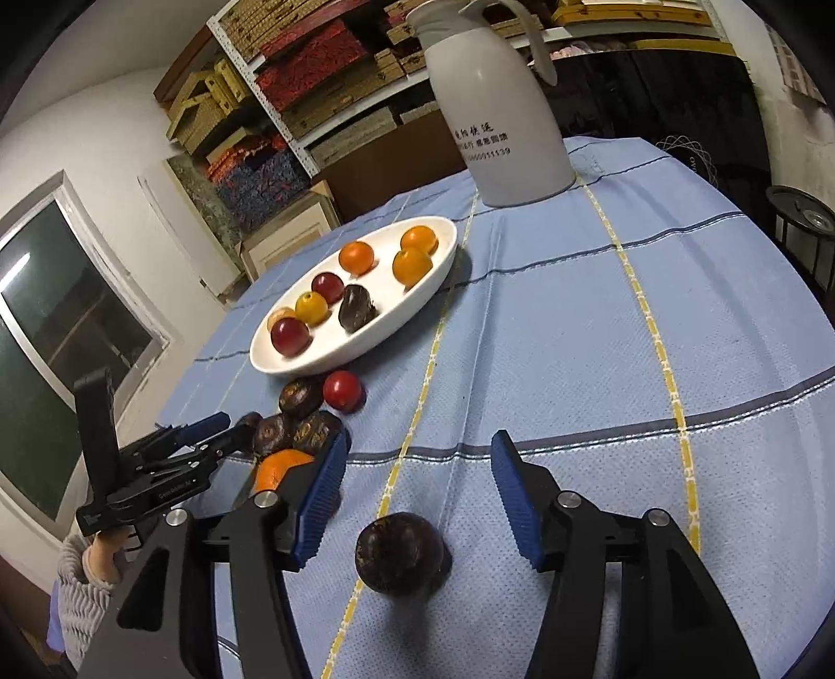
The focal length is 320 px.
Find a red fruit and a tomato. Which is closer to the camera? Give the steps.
Red fruit: at (343, 390), depth ≈ 22.2 cm
Tomato: at (358, 255), depth ≈ 37.3 cm
Compare the depths: 22.2 < 37.3
Answer: red fruit
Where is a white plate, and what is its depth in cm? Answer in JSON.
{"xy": [332, 352], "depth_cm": 22.6}
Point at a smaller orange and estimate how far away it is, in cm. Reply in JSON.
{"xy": [421, 236], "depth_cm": 32.3}
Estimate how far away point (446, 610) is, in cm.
10.8
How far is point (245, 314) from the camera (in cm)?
59.4
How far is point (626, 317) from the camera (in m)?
0.169
